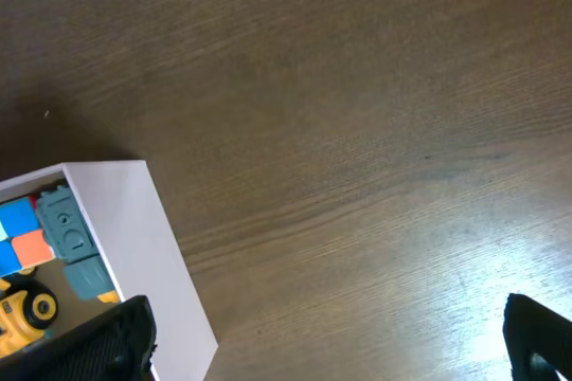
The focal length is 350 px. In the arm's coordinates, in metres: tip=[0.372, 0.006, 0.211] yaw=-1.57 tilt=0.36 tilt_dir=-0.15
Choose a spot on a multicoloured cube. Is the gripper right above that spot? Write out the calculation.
Multicoloured cube: at (18, 249)
Where the gripper would land: (307, 209)
Offset right in the picture ≈ -0.215 m
Offset up in the picture ≈ -0.023 m
Picture right, in the arm's axes = (cos(yaw), sin(yaw)) = (cos(-1.57), sin(-1.57)) = (0.001, -1.000)
Picture up, in the arm's axes = (-sin(yaw), cos(yaw)) = (1.000, 0.001)
Move = offset right * picture right + offset up * picture up = -0.215 * (0.001, -1.000) + (-0.023) * (1.000, 0.001) = (-0.023, 0.215) m
New position = tip + move = (0.372, 0.006) + (-0.023, 0.215) = (0.349, 0.221) m
Length of the move = sqrt((-0.023)^2 + 0.215^2) = 0.216 m
Lined up (within 0.02 m)? 0.216 >= 0.02, so no
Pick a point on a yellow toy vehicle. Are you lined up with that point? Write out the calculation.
Yellow toy vehicle: at (20, 313)
Where the gripper would land: (307, 209)
Offset right in the picture ≈ -0.228 m
Offset up in the picture ≈ -0.079 m
Picture right, in the arm's axes = (cos(yaw), sin(yaw)) = (cos(-1.57), sin(-1.57)) = (0.001, -1.000)
Picture up, in the arm's axes = (-sin(yaw), cos(yaw)) = (1.000, 0.001)
Move = offset right * picture right + offset up * picture up = -0.228 * (0.001, -1.000) + (-0.079) * (1.000, 0.001) = (-0.079, 0.228) m
New position = tip + move = (0.372, 0.006) + (-0.079, 0.228) = (0.293, 0.234) m
Length of the move = sqrt((-0.079)^2 + 0.228^2) = 0.241 m
Lined up (within 0.02 m)? 0.241 >= 0.02, so no
